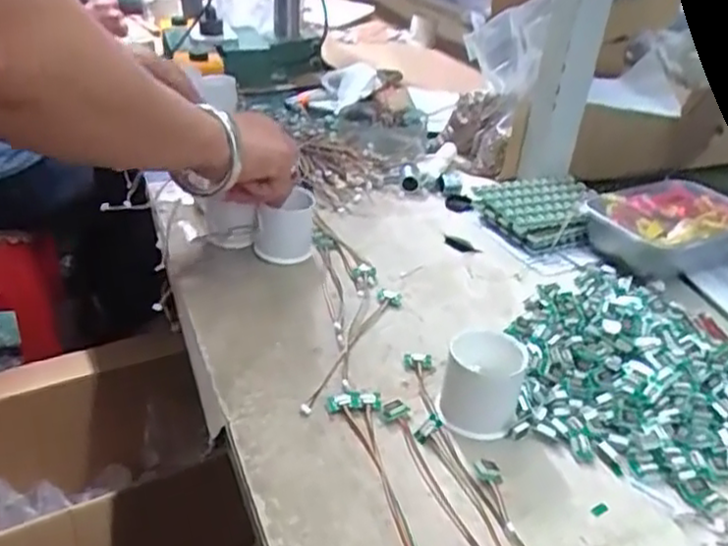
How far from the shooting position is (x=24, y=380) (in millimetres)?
1041

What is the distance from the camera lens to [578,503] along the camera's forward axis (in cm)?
42.3

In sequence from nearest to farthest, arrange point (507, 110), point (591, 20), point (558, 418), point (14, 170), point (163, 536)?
point (558, 418)
point (591, 20)
point (507, 110)
point (163, 536)
point (14, 170)

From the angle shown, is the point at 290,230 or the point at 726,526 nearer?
the point at 726,526

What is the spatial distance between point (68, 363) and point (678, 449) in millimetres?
920

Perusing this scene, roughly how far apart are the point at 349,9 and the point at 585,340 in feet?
3.372

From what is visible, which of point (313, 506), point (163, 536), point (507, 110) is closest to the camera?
point (313, 506)

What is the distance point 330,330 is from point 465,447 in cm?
14.3

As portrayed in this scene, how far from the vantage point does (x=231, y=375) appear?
1.621 ft

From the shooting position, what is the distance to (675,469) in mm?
444

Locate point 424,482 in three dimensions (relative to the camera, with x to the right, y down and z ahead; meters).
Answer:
(0.037, 0.128, 0.429)

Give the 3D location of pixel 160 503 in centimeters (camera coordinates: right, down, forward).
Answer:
(-25.9, 29.4, 88.3)

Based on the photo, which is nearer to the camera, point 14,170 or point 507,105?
point 507,105

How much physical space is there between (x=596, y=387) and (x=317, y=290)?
9.12 inches

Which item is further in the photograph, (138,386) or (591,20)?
(138,386)

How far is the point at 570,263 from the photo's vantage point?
651 mm

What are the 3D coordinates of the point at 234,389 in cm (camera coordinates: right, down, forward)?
(-9.0, 8.0, 48.0)

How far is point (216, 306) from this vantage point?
57.1 centimetres

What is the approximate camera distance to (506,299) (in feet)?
1.964

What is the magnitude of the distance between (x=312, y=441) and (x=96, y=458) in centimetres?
79.3

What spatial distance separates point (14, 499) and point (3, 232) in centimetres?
43.6

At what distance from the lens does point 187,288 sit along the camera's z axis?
596mm

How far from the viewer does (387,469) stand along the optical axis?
43.8 cm
